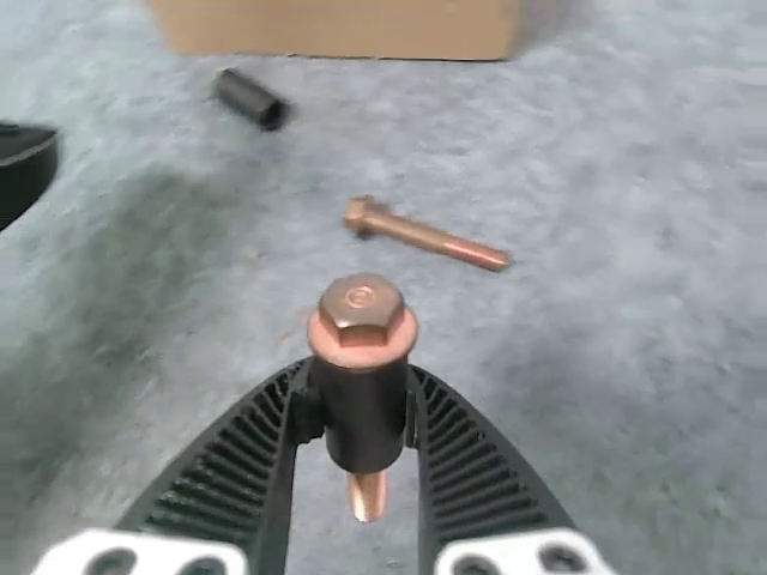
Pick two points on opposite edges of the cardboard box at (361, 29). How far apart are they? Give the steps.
Physical size ≈ 18.4 cm
Opposite edges: (162, 29), (517, 29)
Apparent size = 517 - 162 = 355 px
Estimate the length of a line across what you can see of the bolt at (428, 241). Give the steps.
Physical size ≈ 7.2 cm
Opposite edges: (347, 208), (496, 270)
Apparent size = √((496 - 347)² + (270 - 208)²) = 161 px
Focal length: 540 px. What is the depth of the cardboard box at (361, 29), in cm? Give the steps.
Depth = focal length × physical size / apparent size = 540 × 18.4 / 355 = 28.0 cm
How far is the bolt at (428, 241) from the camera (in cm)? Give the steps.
Depth = focal length × physical size / apparent size = 540 × 7.2 / 161 = 24.1 cm
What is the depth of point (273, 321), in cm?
23.9
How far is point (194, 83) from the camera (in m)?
0.29
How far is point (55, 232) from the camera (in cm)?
26.1
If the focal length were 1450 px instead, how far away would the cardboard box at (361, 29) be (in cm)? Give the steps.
Depth = focal length × physical size / apparent size = 1450 × 18.4 / 355 = 75.2 cm
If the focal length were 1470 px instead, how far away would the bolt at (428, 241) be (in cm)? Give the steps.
Depth = focal length × physical size / apparent size = 1470 × 7.2 / 161 = 65.7 cm
